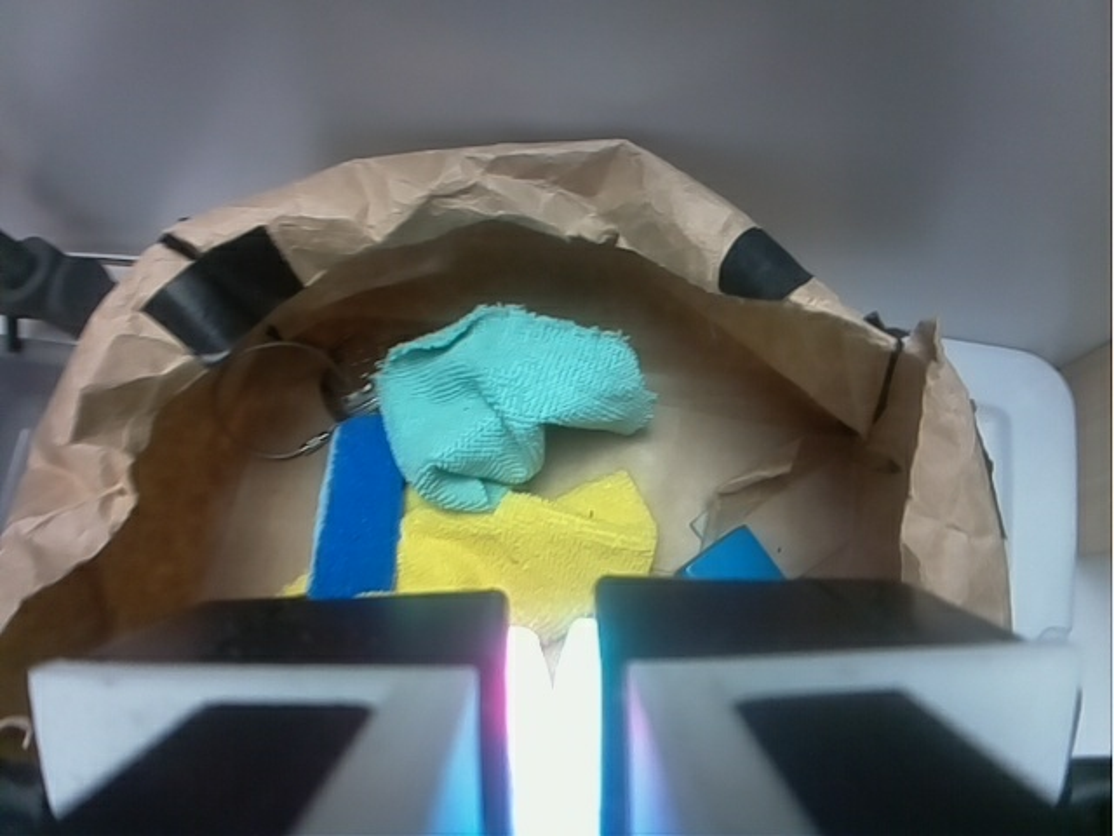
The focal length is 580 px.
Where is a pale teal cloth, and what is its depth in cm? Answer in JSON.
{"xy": [470, 392], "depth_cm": 20.1}
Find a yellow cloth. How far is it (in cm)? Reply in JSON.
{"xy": [540, 549], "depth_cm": 20.8}
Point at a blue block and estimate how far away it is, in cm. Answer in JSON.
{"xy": [361, 488], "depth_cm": 21.0}
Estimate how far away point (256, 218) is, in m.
0.156
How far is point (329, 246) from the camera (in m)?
0.160
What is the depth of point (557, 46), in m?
0.147
